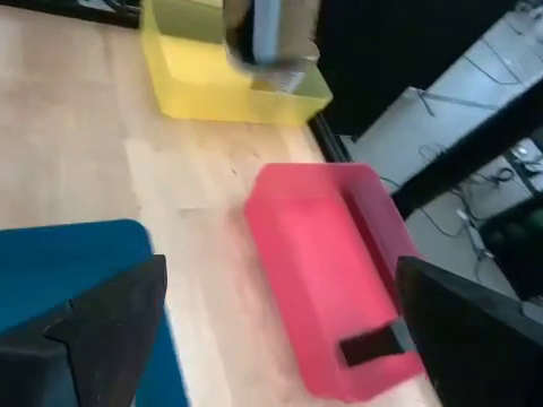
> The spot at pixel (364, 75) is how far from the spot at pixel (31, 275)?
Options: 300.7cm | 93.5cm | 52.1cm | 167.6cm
167.6cm
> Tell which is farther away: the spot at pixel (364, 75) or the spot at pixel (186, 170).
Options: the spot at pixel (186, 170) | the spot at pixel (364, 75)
the spot at pixel (364, 75)
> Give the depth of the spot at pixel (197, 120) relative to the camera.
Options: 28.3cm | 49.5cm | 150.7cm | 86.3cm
49.5cm
